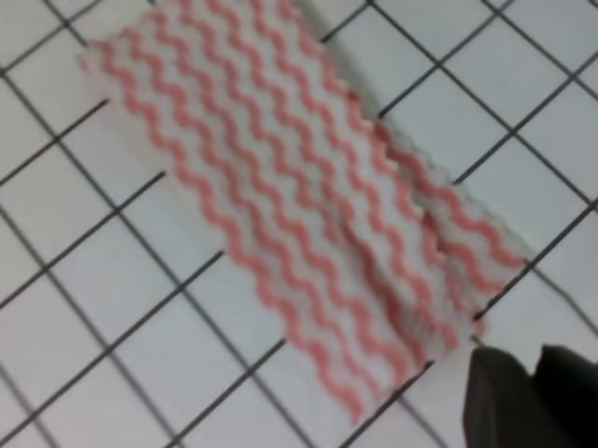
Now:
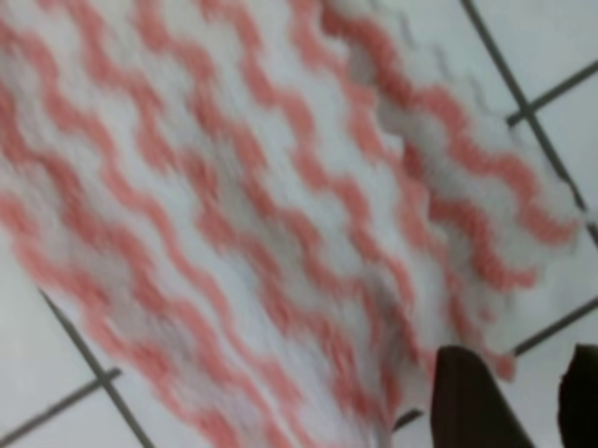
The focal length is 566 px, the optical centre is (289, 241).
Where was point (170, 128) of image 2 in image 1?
[335, 173]
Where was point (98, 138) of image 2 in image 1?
[299, 185]
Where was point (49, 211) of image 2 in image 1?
[279, 226]
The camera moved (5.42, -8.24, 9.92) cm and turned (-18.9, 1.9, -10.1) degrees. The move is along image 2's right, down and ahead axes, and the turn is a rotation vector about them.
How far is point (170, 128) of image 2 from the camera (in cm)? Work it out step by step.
In image 1: (335, 173)
Lens distortion: small
Without the rotation = (335, 173) rotated by (18.9, -1.9, 10.1) degrees = (350, -22)
Disparity in x = 350 - 170 = 180 px
Pixels from centre = 350 - 289 = 61 px
Depth = (focal length * move right - pixels from centre * move ahead) / disparity = (566 * 5.42 - 61 * 9.92) / 180 = (3067.72 - 605.12) / 180 = 2462.6 / 180 = 13.7 cm
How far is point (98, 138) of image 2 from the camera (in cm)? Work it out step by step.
In image 1: (299, 185)
Lens distortion: small
Without the rotation = (299, 185) rotated by (18.9, -1.9, 10.1) degrees = (308, -15)
Disparity in x = 308 - 98 = 210 px
Pixels from centre = 308 - 289 = 19 px
Depth = (focal length * move right - pixels from centre * move ahead) / disparity = (566 * 5.42 - 19 * 9.92) / 210 = (3067.72 - 188.48) / 210 = 2879.24 / 210 = 13.7 cm
